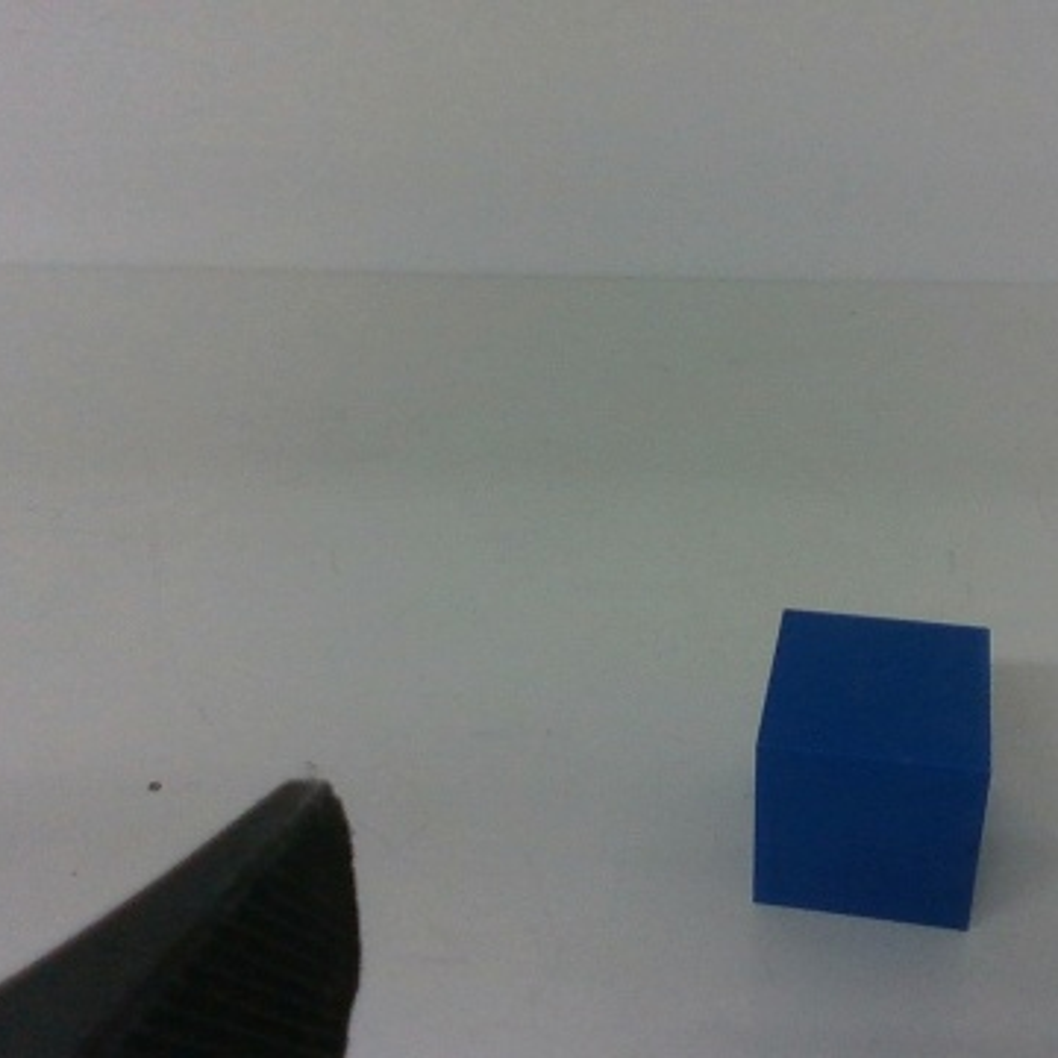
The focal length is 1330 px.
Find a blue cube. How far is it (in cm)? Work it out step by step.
Pixel: (871, 768)
Opposite edges: (858, 914), (887, 621)
Size in pixels = sqrt((887 - 858)^2 + (914 - 621)^2) = 294 px
True size: about 6.7 cm
Distance from the camera = focal length * true size / size in pixels = 1330 * 6.7 / 294 = 30.3 cm
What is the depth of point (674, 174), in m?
0.611
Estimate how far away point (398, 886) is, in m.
0.317
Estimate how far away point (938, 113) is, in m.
0.587
